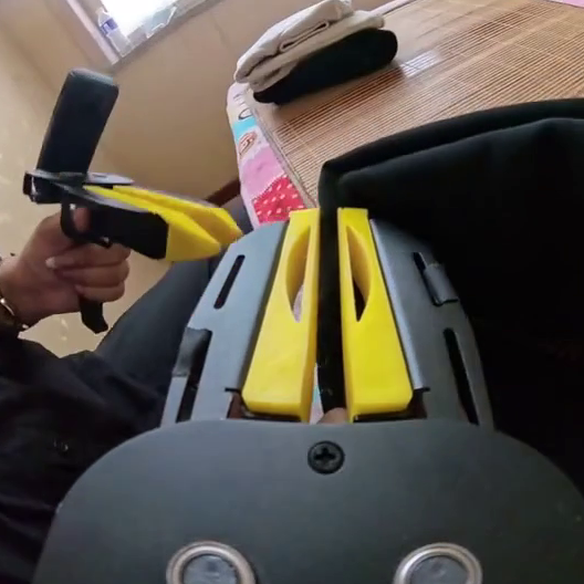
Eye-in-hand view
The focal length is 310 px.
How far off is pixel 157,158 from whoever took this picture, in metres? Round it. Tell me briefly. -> 1.40 m or so.
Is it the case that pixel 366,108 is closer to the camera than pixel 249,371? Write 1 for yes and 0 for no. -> 0
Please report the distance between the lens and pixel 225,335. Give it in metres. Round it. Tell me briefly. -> The camera is 0.08 m from pixel 225,335.
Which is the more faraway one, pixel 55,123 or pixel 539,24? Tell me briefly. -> Pixel 539,24 is farther.
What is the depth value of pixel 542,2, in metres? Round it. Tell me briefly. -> About 0.37 m from the camera.
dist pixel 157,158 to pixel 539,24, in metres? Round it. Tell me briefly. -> Best guess: 1.61 m.
